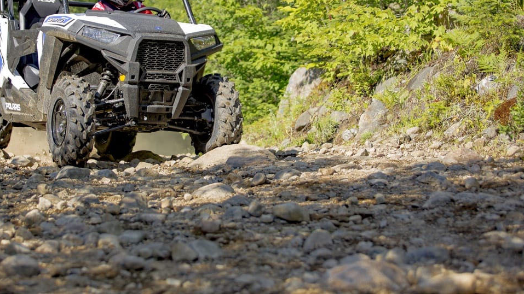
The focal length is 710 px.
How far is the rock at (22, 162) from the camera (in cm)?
808.6
